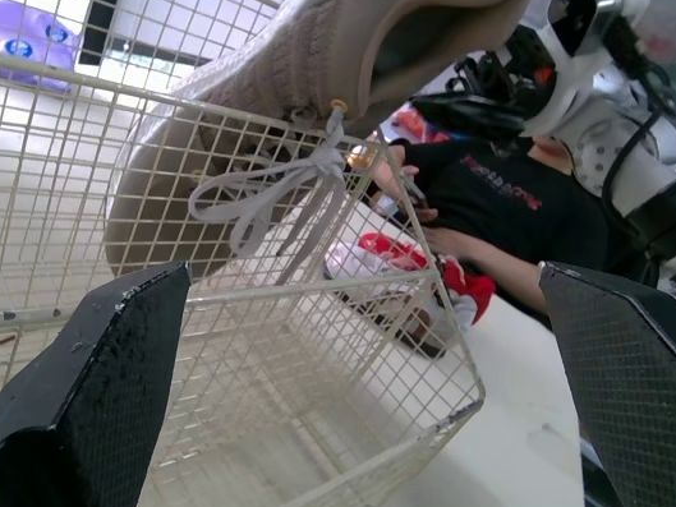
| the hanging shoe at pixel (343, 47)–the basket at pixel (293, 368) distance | 25 cm. |
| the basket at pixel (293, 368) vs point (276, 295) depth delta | 17 cm. |
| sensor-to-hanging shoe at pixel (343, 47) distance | 19 cm. |
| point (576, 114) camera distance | 36 cm. |
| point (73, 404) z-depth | 6 cm. |
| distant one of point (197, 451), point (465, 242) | Point (465, 242). |
